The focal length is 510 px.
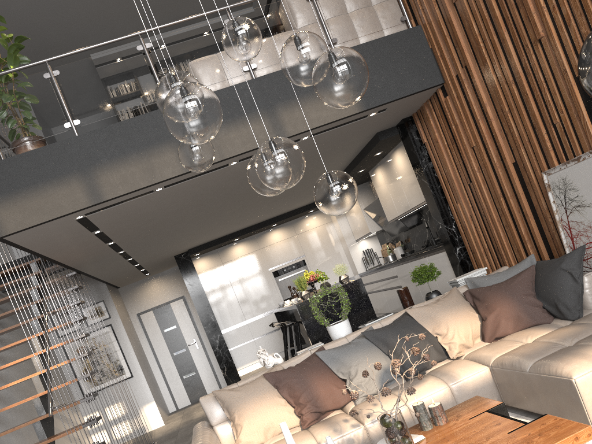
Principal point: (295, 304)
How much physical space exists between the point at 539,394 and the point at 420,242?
505 cm

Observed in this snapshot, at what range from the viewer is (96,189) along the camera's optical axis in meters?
4.33

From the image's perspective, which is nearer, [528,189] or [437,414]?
[437,414]

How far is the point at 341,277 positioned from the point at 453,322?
2.59m

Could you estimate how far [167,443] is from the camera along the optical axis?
7135mm

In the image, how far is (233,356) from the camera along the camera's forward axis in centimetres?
916

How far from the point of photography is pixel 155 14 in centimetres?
761

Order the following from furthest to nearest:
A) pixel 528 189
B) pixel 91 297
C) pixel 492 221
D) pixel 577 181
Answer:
1. pixel 91 297
2. pixel 492 221
3. pixel 528 189
4. pixel 577 181

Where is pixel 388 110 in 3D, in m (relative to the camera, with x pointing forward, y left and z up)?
(5.11, -0.93, 1.95)

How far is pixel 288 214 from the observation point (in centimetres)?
897

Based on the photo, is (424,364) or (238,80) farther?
(238,80)

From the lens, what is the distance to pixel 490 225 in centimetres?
510

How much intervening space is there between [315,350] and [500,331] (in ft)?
4.76

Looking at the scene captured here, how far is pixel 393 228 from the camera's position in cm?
815

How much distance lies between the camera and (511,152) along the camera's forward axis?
444 cm

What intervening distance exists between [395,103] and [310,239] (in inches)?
183

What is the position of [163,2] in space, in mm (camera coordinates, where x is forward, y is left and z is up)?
(7415, 1936, 4431)

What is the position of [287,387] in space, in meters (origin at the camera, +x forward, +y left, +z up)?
(3.80, 0.06, -0.62)

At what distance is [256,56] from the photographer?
4.69m

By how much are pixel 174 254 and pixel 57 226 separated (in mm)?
4031

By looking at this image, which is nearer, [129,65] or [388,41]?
[129,65]

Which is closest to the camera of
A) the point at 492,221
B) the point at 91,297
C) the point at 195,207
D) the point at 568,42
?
the point at 568,42

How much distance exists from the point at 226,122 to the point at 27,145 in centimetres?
179
